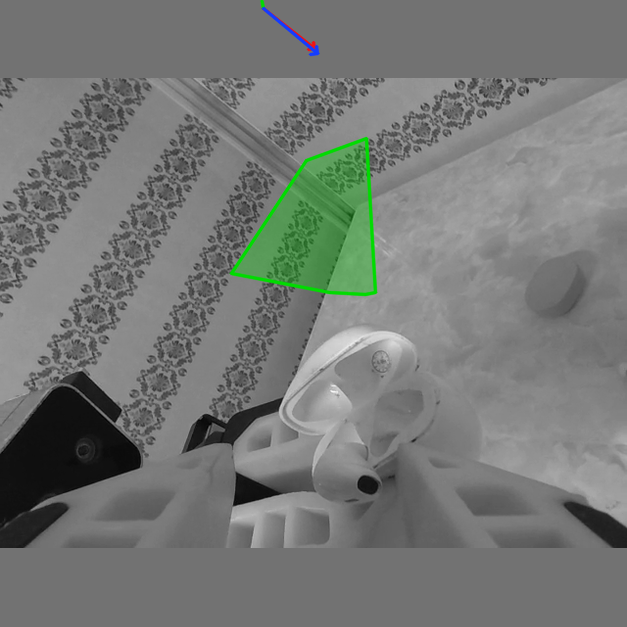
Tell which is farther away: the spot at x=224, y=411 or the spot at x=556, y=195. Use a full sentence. Comparing how far the spot at x=224, y=411 and the spot at x=556, y=195 are from the camera, the farther is the spot at x=224, y=411.
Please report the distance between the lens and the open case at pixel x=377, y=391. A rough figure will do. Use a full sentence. The open case at pixel x=377, y=391 has a depth from the camera of 0.11 m.
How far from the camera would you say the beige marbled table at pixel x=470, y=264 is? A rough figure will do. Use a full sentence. The beige marbled table at pixel x=470, y=264 appears at a camera distance of 0.50 m.
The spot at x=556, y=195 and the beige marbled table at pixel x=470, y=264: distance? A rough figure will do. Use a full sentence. Measured point to point, the spot at x=556, y=195 and the beige marbled table at pixel x=470, y=264 are 0.12 m apart.
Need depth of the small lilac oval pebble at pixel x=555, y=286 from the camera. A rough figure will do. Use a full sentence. The photo places the small lilac oval pebble at pixel x=555, y=286 at a depth of 0.36 m.
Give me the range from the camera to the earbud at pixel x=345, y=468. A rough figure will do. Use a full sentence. The distance from the camera to the earbud at pixel x=345, y=468 is 0.09 m.
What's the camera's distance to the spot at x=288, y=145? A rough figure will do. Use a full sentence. The range from the camera to the spot at x=288, y=145 is 0.76 m.
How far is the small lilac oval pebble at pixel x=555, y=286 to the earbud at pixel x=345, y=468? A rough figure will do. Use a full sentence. A straight line from the small lilac oval pebble at pixel x=555, y=286 to the earbud at pixel x=345, y=468 would be 0.36 m long.
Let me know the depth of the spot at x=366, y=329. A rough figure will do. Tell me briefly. The spot at x=366, y=329 sits 0.10 m from the camera.
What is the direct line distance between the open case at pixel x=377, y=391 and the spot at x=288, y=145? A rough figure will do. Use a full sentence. A string stretched from the open case at pixel x=377, y=391 to the spot at x=288, y=145 would measure 0.75 m.
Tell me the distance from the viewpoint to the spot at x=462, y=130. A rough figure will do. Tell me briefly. The depth of the spot at x=462, y=130 is 0.59 m.
